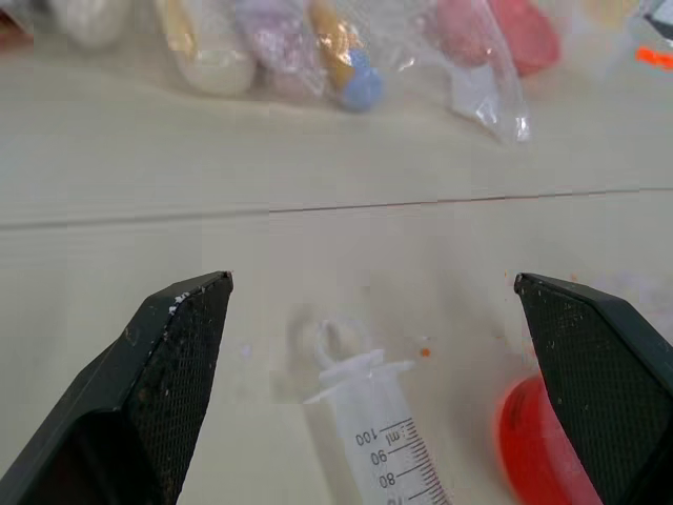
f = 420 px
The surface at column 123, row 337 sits 7 centimetres from the camera.
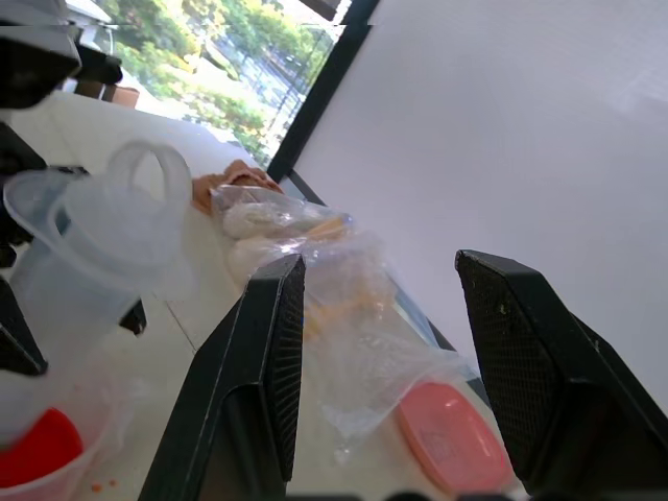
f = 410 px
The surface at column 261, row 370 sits 6 centimetres from the camera.
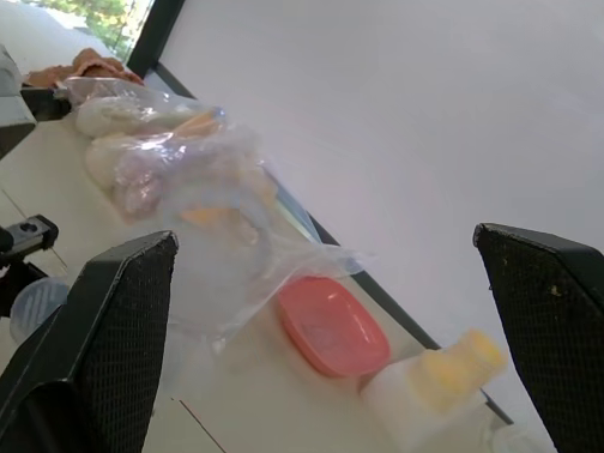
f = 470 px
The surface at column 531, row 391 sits 8 centimetres from the camera.
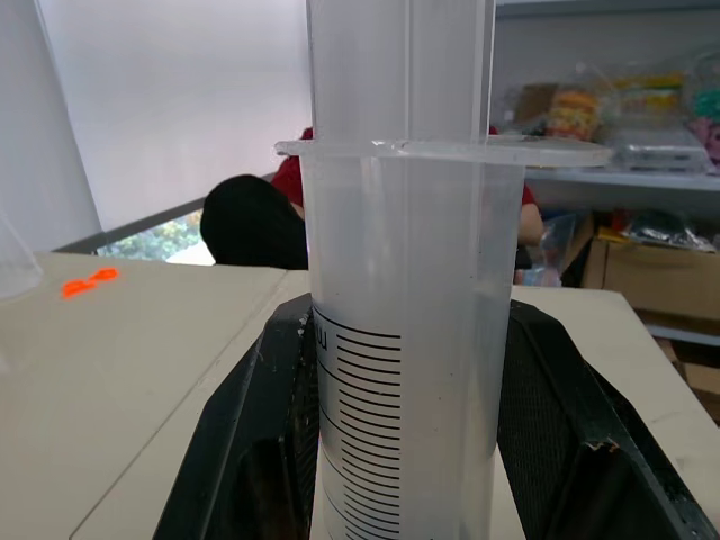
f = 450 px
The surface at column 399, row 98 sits 7 centimetres from the camera.
